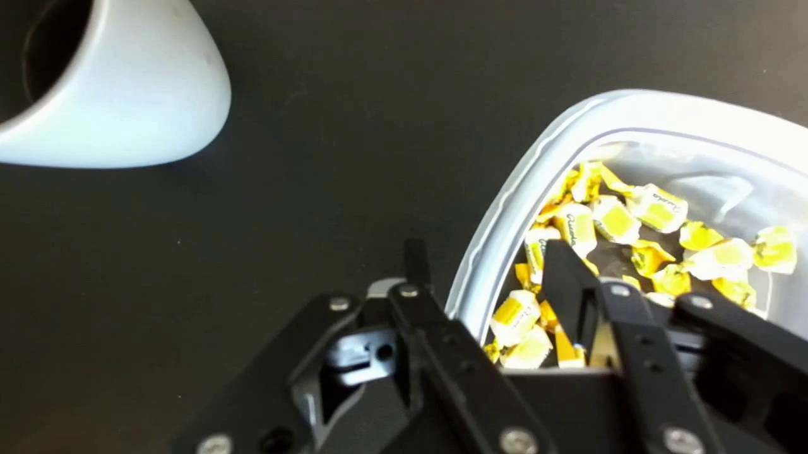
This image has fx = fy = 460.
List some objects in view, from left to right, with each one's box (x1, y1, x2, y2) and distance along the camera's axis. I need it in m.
1. white cup: [0, 0, 231, 168], 0.124 m
2. clear plastic container: [446, 90, 808, 343], 0.184 m
3. yellow wrapped candy: [490, 290, 540, 347], 0.202 m
4. yellow wrapped candy: [500, 326, 552, 369], 0.208 m
5. yellow wrapped candy: [514, 264, 541, 294], 0.213 m
6. yellow wrapped candy: [524, 227, 561, 285], 0.205 m
7. yellow wrapped candy: [554, 203, 597, 257], 0.204 m
8. yellow wrapped candy: [570, 161, 602, 203], 0.204 m
9. yellow wrapped candy: [590, 195, 641, 245], 0.204 m
10. yellow wrapped candy: [631, 240, 675, 277], 0.208 m
11. yellow wrapped candy: [650, 264, 691, 297], 0.206 m
12. yellow wrapped candy: [679, 221, 724, 251], 0.206 m
13. yellow wrapped candy: [682, 238, 754, 281], 0.200 m
14. yellow wrapped candy: [752, 226, 797, 274], 0.203 m

